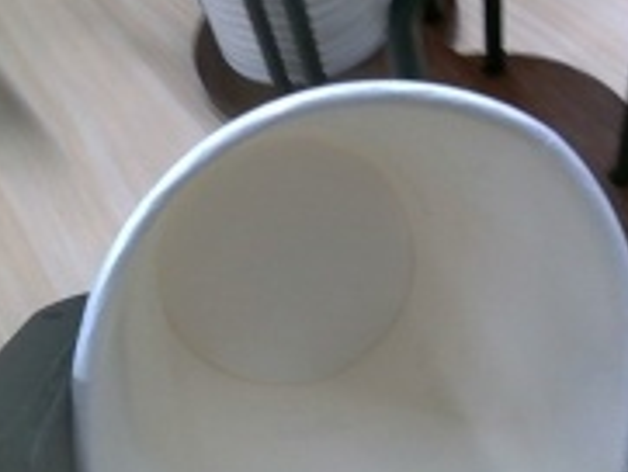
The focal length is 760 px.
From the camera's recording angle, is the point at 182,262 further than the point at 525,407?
Yes

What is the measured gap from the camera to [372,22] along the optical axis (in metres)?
0.28

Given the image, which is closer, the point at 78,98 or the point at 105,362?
the point at 105,362

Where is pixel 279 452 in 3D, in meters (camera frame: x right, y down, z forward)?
(-0.006, 0.038, 0.130)

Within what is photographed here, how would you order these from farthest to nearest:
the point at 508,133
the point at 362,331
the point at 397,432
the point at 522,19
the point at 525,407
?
1. the point at 522,19
2. the point at 362,331
3. the point at 397,432
4. the point at 525,407
5. the point at 508,133

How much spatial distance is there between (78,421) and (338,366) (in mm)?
88

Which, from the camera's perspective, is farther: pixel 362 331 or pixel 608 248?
pixel 362 331

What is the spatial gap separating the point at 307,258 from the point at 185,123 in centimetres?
17.4

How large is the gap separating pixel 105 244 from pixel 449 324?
175 millimetres

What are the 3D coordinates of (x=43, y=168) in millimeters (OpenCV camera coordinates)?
(-112, -28, 312)

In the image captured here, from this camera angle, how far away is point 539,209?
9.1cm

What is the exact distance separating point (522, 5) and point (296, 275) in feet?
0.65

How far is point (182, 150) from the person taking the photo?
299 millimetres

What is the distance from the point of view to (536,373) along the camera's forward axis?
10.4cm

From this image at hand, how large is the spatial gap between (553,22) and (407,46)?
0.17m

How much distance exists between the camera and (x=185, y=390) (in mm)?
137

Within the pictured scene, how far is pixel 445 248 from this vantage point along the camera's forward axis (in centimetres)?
13.2

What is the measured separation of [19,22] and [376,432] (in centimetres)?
32.6

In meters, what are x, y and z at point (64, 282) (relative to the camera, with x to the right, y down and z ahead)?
(-0.091, 0.017, 0.273)

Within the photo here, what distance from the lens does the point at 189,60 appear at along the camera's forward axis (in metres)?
0.33

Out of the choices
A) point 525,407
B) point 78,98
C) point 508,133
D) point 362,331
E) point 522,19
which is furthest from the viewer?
point 78,98

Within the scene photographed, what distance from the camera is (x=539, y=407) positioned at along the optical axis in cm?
10.2

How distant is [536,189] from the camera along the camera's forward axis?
0.09 metres
